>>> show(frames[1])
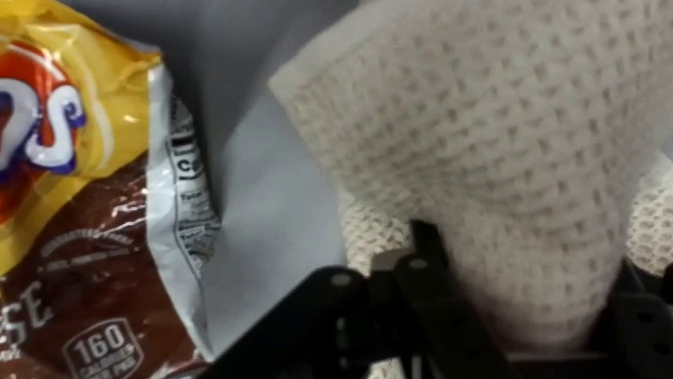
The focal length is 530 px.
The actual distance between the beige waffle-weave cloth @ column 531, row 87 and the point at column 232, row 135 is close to 4.0 inches.
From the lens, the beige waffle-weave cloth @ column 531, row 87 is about 4.1 inches away.
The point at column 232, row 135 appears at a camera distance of 6.9 inches.
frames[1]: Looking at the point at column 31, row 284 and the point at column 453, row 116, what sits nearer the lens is the point at column 453, row 116.
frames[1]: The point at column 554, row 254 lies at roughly 4.3 inches from the camera.
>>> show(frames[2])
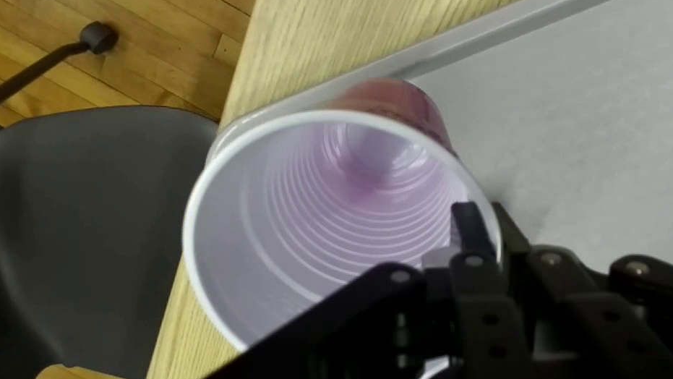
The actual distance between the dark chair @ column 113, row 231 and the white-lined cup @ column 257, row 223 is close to 26.0 inches.
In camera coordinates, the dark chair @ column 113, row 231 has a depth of 30.9 inches.
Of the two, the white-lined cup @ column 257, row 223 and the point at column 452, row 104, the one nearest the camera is the white-lined cup @ column 257, row 223.
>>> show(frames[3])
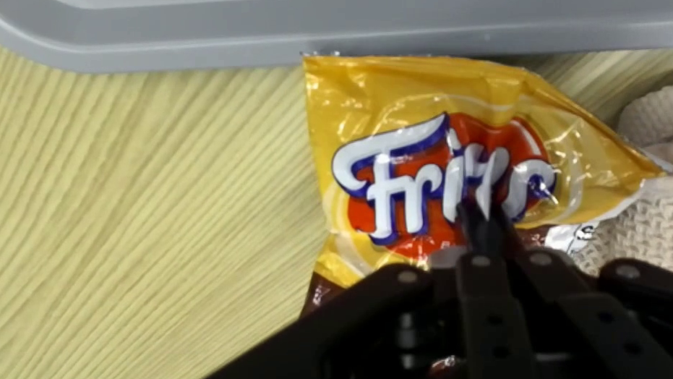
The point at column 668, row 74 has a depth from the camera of 7.1 inches.
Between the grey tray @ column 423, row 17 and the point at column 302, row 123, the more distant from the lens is the point at column 302, row 123.
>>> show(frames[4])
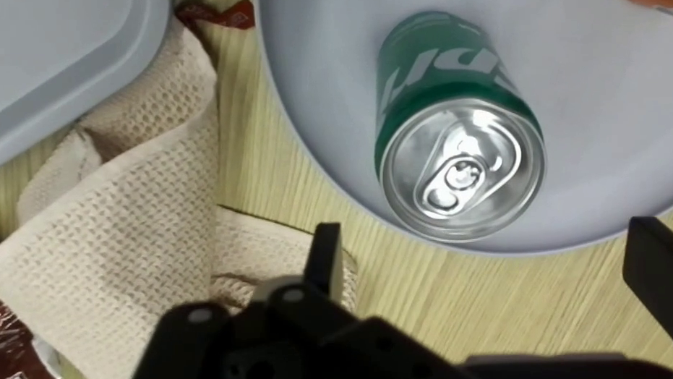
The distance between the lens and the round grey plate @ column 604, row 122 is 10.5 inches.
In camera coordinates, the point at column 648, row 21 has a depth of 9.5 inches.
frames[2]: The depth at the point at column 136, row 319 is 33.3 inches.
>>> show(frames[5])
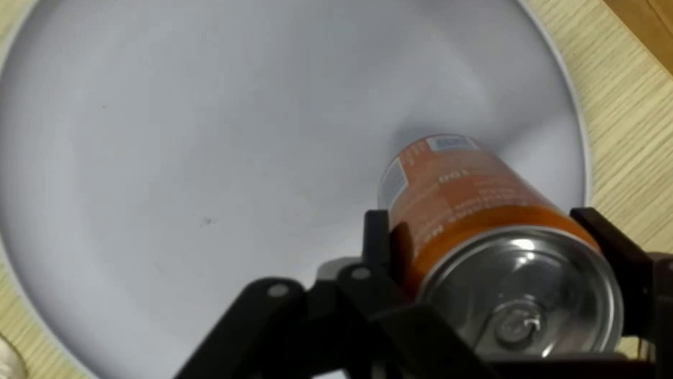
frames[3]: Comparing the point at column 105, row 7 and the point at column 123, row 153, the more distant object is the point at column 123, row 153.
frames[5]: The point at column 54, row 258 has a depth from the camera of 10.3 inches.
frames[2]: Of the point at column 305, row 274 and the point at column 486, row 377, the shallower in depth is the point at column 486, row 377.
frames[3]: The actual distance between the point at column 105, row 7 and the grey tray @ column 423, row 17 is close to 4.8 inches.
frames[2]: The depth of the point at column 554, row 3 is 10.4 inches.
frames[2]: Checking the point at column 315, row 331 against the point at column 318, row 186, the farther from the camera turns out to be the point at column 318, row 186.
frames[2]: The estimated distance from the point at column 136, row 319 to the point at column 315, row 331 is 32.3 inches.
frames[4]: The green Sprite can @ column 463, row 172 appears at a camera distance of 6.6 inches.
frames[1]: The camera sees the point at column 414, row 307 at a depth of 4.0 inches.
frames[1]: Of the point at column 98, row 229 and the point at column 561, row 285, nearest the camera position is the point at column 561, row 285.
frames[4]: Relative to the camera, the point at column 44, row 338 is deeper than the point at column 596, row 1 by 1.9 inches.
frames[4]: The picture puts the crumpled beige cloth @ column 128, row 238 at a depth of 9.9 inches.
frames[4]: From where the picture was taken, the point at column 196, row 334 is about 4.0 inches away.
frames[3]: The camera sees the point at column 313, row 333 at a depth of 4.0 inches.
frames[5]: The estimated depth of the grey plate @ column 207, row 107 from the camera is 9.4 inches.
